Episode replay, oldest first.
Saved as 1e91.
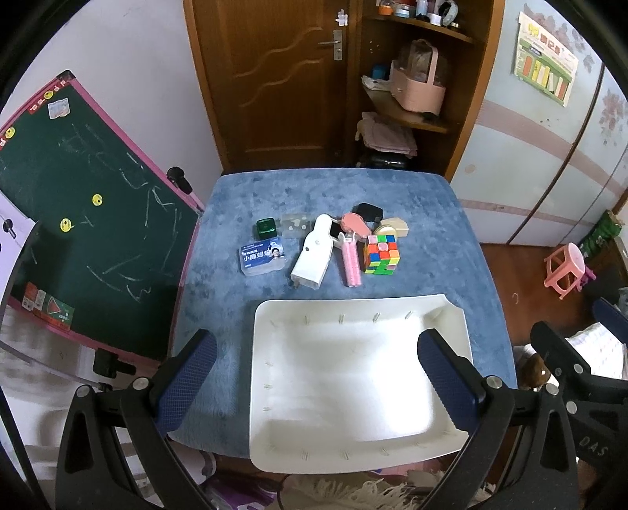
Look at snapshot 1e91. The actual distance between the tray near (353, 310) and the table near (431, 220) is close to 32 cm.
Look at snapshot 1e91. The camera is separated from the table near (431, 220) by 52 cm.
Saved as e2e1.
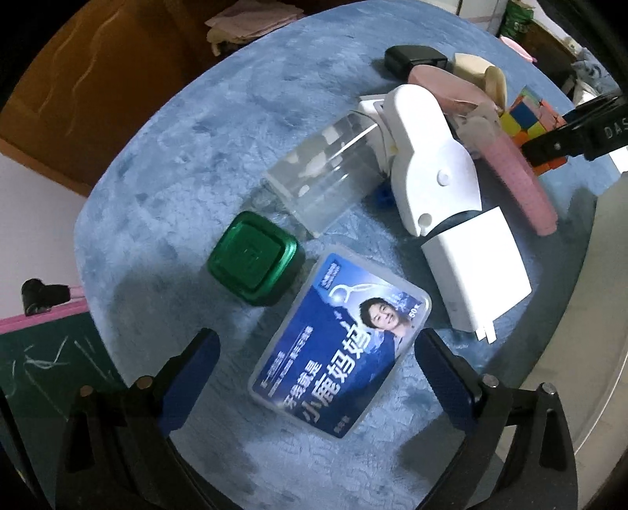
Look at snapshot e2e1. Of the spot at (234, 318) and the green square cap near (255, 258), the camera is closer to the green square cap near (255, 258).
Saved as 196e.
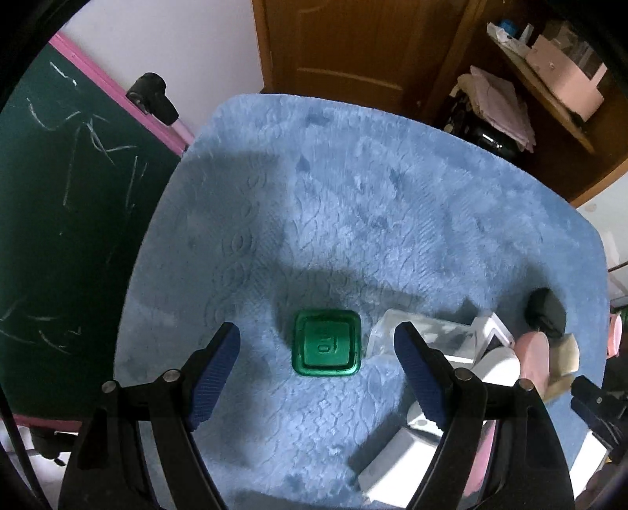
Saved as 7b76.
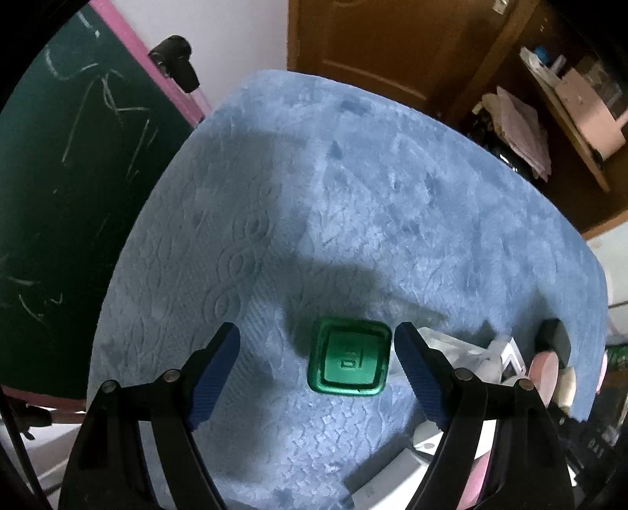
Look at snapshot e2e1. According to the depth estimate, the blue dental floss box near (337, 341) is 10 cm from the camera.
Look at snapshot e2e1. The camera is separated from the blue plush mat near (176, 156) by 17 cm.
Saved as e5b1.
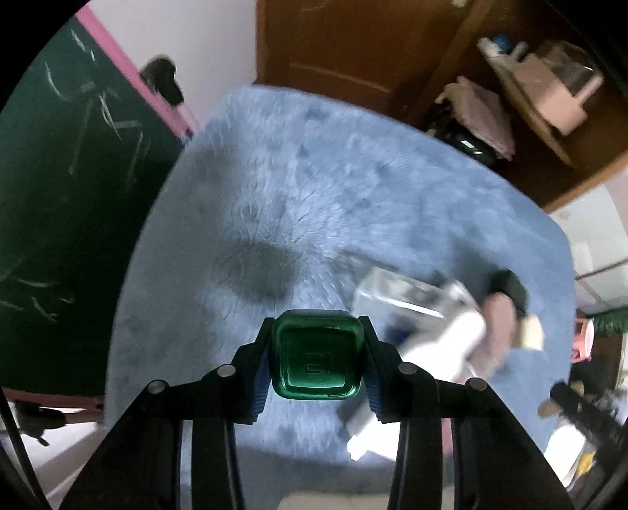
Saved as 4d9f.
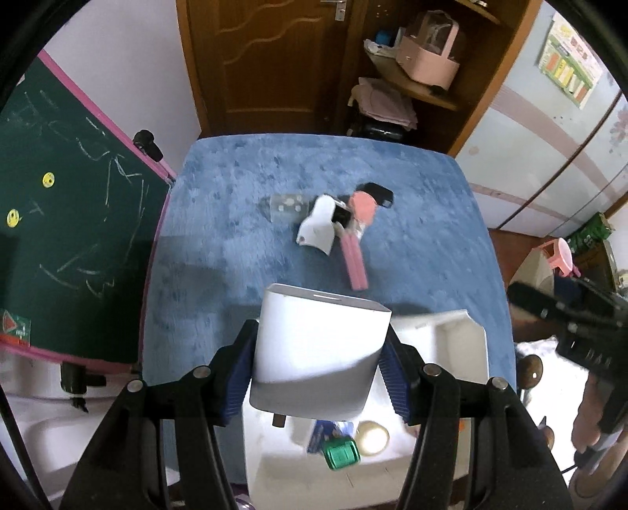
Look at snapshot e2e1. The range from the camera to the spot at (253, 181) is 15 cm.
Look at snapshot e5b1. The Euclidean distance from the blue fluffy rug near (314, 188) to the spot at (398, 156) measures 11 cm.
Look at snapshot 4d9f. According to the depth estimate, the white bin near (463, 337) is 30 cm from the camera.
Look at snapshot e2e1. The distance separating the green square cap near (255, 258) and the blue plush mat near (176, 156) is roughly 14 cm.
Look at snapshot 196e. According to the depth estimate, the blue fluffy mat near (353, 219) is 18 cm from the camera.
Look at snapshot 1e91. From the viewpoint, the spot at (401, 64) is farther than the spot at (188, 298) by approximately 30 cm.
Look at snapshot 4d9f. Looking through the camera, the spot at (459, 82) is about 57 cm away.
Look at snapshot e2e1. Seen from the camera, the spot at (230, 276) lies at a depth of 11 cm.
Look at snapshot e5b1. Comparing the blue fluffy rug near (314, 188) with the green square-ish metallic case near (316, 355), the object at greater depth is the blue fluffy rug.
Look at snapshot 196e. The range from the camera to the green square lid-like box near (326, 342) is 12 cm.
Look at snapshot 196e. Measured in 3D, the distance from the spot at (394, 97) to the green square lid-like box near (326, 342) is 122 cm.
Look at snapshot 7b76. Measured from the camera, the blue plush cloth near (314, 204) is 16 cm away.
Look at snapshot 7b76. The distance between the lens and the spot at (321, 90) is 19 cm.
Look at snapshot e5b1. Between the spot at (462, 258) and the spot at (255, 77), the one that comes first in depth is the spot at (462, 258).
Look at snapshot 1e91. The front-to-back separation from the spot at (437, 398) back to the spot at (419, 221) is 20 cm.
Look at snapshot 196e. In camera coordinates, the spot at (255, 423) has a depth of 14 cm.
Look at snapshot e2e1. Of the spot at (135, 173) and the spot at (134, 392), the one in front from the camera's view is the spot at (134, 392).
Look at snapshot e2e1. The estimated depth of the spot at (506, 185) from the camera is 11 cm.
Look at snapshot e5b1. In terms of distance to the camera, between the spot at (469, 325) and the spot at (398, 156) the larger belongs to the spot at (398, 156).
